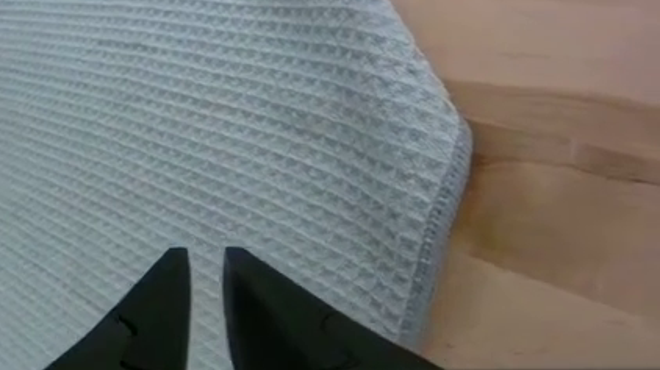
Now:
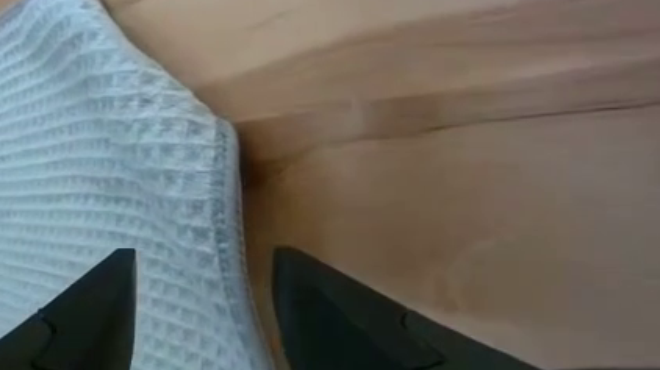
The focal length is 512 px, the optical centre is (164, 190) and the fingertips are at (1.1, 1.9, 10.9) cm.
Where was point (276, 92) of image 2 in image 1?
[505, 109]
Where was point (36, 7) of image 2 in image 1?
out of view
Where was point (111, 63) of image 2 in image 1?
[386, 29]
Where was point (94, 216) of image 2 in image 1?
[261, 135]
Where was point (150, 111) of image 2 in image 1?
[413, 80]
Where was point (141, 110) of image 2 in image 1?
[403, 75]
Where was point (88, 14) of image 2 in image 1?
out of view
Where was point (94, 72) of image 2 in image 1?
[360, 28]
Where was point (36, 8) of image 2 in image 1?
out of view
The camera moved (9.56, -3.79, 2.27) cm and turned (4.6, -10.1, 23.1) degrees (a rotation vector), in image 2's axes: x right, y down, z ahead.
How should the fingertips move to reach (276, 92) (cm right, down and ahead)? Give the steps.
In image 1: (505, 109)
Lens distortion: small
Without the rotation = (505, 109) rotated by (-4.6, 10.1, -23.1) degrees = (580, -19)
Disparity in x = 580 − 276 = 304 px
Pixels from centre = 580 − 164 = 416 px
Depth = (focal length × move right − pixels from centre × move ahead) ÷ disparity = (512 × 9.56 − 416 × 2.27) ÷ 304 = (4894.72 − 944.32) ÷ 304 = 3950.4 ÷ 304 = 13.0 cm
Right of the camera = (x − centre x) × depth ÷ focal length = (276 − 164) × 13.0 ÷ 512 = 2.8 cm
Down from the camera = (y − centre y) × depth ÷ focal length = (92 − 190) × 13.0 ÷ 512 = -2.5 cm
From the fingertips = (right, down, depth) − fingertips = (2.8, -2.5, 13.0) − (1.1, 1.9, 10.9) = (1.7, -4.4, 2.1) cm
Between the fingers? no
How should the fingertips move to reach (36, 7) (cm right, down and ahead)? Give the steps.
In image 1: out of view, so can't triangulate
Depth by eye ≈ 19.9 cm
Right of the camera = (x − centre x) × depth ÷ focal length = (36 − 164) × 19.9 ÷ 512 = -5.0 cm
Down from the camera = (y − centre y) × depth ÷ focal length = (7 − 190) × 19.9 ÷ 512 = -7.1 cm
From the fingertips = (right, down, depth) − fingertips = (-5.0, -7.1, 19.9) − (1.1, 1.9, 10.9) = (-6.1, -9.0, 9.0) cm
Between the fingers? no
